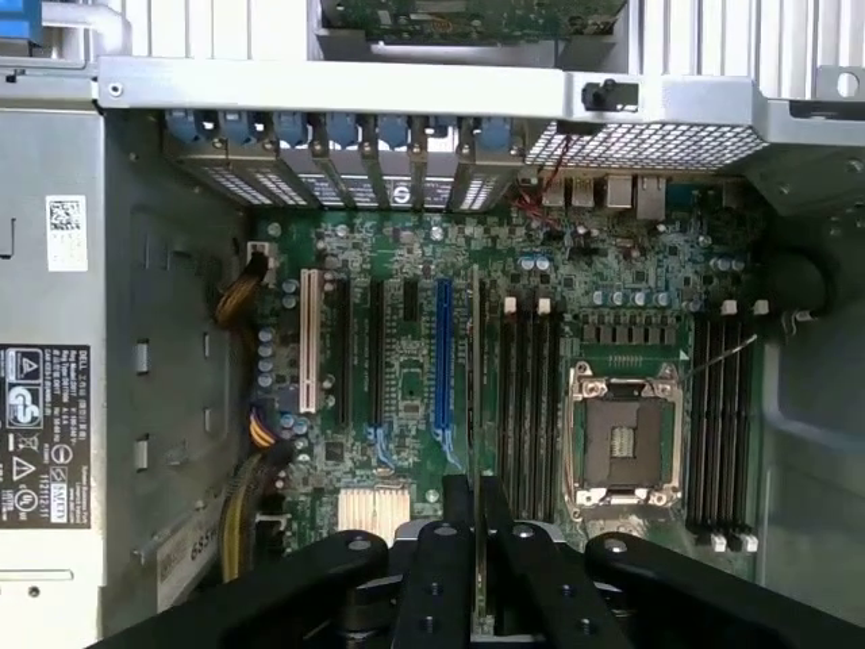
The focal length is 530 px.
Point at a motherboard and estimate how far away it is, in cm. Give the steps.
Location: (535, 348)
Opposite edges: (256, 370), (755, 379)
Size in the image = sqrt((755 - 256)^2 + (379 - 370)^2) = 499 px
Real size: about 31.2 cm
Depth = focal length * real size / size in the image = 530 * 31.2 / 499 = 33.1 cm
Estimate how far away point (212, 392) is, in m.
0.281
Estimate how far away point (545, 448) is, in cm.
33.6
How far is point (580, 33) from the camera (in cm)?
30.3
